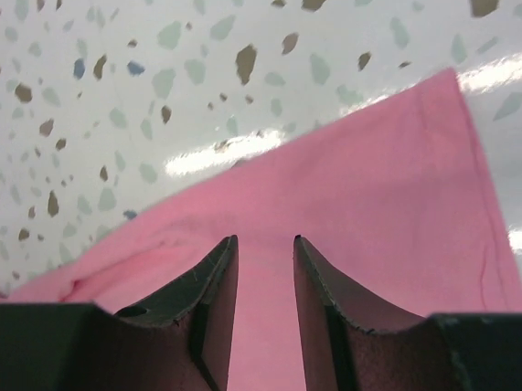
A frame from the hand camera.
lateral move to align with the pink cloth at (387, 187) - 7.6 cm right
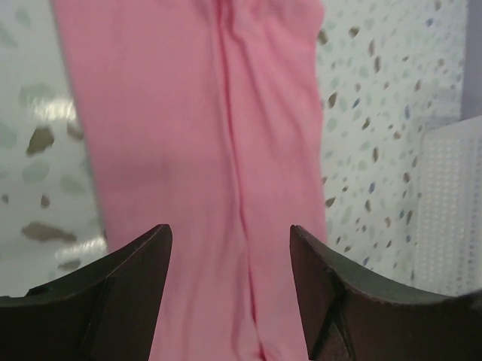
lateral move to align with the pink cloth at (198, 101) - 3.0 cm left
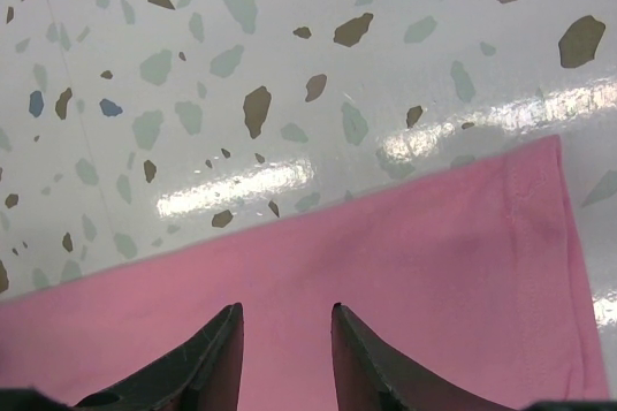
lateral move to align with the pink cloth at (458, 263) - 7.9 cm right
